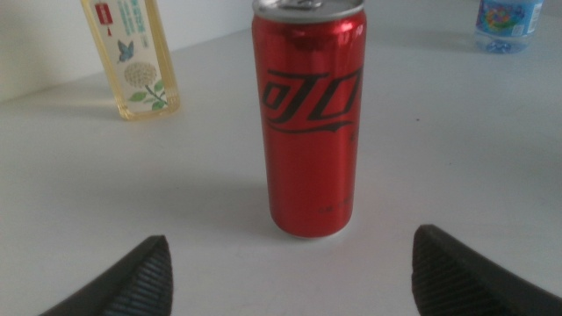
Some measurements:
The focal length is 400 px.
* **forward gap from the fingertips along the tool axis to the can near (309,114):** 9.5 cm.
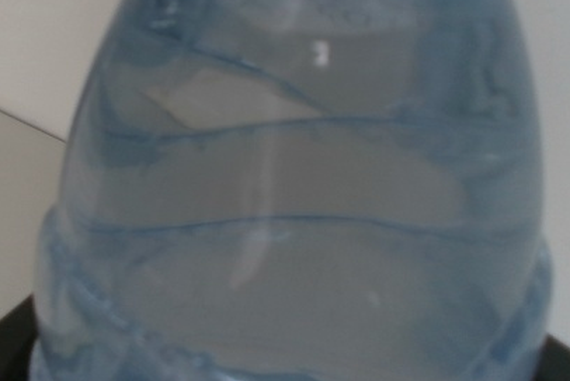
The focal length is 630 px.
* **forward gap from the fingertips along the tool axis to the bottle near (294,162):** 14.8 cm.
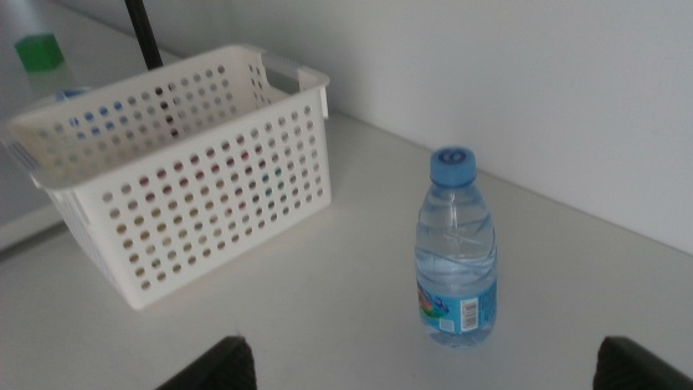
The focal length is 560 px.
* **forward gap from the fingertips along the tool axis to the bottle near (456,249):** 27.5 cm.
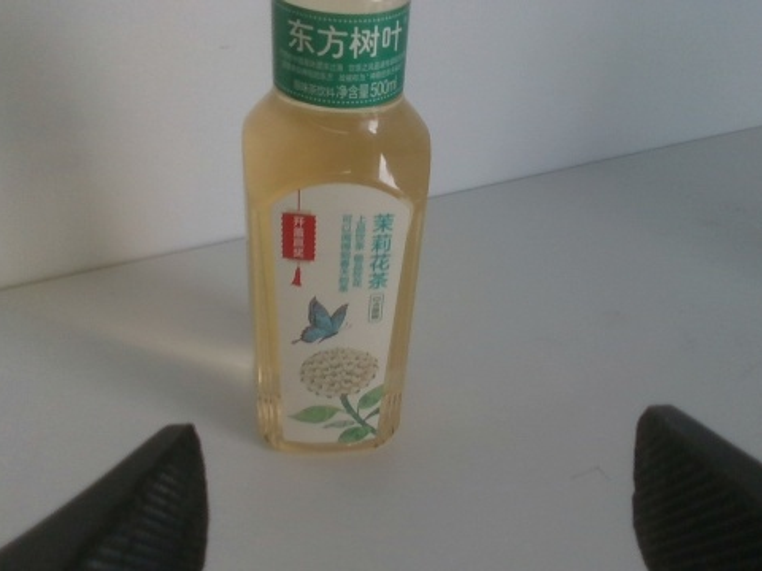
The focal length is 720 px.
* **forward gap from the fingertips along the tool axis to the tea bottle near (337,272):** 11.5 cm.
